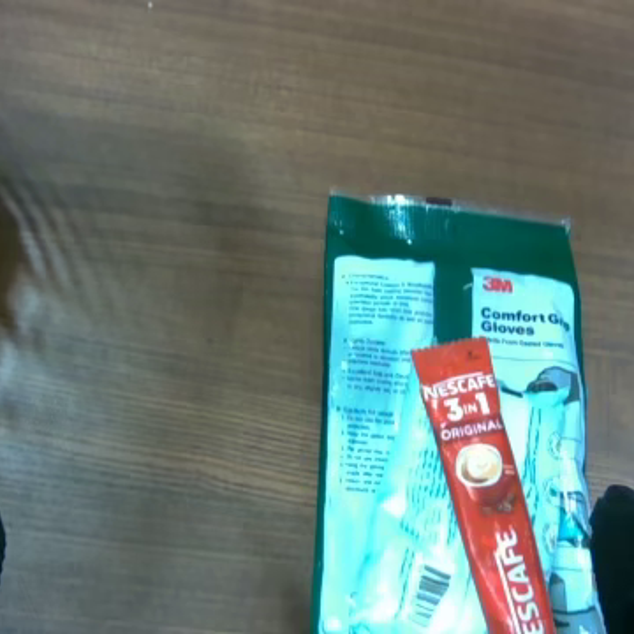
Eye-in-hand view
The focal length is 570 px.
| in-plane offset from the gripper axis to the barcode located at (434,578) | 5 cm right; 12 cm down |
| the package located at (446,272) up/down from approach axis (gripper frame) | 4 cm down |
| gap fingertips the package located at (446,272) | 22 cm |
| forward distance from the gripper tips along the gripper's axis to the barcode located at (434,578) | 8 cm |
